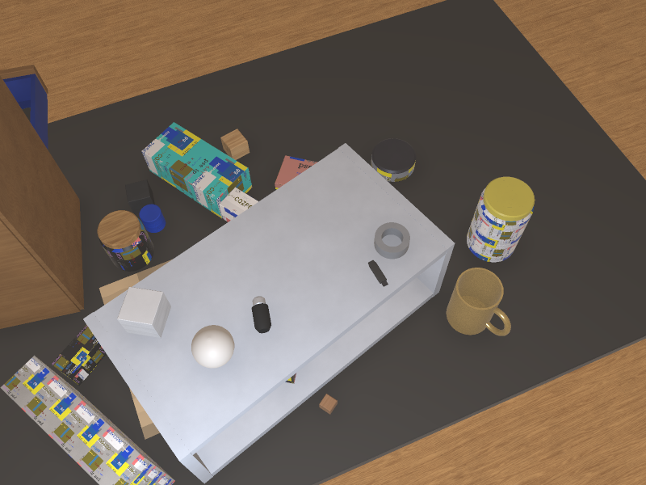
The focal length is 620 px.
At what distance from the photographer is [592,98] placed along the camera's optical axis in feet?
7.724

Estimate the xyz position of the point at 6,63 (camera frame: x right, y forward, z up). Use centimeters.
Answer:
(-128.3, 251.3, 72.6)

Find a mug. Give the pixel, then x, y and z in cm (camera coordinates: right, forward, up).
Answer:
(478,295), at (26.4, 105.2, -9.0)

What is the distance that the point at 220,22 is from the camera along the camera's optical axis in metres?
2.610

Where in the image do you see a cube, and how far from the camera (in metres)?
(235, 145), 1.199 metres

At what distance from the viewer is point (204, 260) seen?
0.923 m

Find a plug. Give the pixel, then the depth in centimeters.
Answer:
(378, 272), 90.1 centimeters

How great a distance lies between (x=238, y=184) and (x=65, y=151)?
1.269ft

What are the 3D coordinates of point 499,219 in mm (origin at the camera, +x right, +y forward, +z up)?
(282, 990, 37)

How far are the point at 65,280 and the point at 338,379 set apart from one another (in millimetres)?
472

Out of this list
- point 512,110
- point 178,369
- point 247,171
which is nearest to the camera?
point 178,369

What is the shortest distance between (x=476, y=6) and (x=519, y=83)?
0.251 meters

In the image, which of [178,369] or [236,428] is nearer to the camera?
[178,369]

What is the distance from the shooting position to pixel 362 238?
0.936 meters

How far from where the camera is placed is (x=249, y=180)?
1172 mm

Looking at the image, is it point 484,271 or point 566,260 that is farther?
point 566,260

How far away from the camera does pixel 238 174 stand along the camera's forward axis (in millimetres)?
1133

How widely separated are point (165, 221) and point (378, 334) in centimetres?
44.8

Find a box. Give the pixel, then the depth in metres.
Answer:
(80, 356), 0.977 metres

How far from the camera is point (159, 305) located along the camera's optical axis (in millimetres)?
838

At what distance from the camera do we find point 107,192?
119.5 centimetres
